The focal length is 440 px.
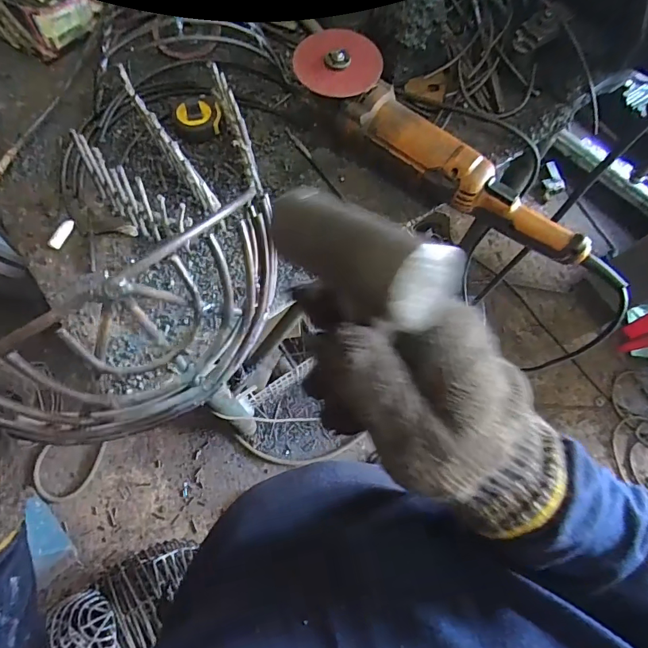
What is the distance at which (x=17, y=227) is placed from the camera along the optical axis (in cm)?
49.9

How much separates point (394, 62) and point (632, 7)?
0.270 m

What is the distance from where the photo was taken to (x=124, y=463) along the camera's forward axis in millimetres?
1270

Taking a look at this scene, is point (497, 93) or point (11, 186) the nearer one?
point (11, 186)

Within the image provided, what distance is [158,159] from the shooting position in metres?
0.549

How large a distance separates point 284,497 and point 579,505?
0.199 m

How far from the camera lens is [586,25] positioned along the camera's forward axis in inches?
21.08

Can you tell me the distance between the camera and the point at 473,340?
19.3 cm

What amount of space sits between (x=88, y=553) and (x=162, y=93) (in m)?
1.182

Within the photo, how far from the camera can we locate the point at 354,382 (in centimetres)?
18.1

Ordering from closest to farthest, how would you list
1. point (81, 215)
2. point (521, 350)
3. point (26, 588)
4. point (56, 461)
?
point (26, 588) → point (81, 215) → point (56, 461) → point (521, 350)

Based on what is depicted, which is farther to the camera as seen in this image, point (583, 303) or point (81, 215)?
point (583, 303)

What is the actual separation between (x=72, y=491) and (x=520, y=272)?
154.8 cm

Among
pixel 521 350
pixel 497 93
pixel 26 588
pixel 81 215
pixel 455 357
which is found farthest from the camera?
pixel 521 350

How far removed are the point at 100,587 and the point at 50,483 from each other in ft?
1.146

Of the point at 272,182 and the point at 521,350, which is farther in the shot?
the point at 521,350

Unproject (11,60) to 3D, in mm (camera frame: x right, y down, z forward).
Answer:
(-423, -356, 599)

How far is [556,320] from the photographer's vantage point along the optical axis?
4.723 ft

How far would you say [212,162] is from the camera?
55.2cm

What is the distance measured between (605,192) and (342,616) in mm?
1701

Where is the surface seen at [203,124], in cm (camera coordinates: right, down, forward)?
(-14.8, -24.4, 54.1)

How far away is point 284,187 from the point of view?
550 millimetres

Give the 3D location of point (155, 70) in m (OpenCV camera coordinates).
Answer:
(-0.226, -0.340, 0.595)
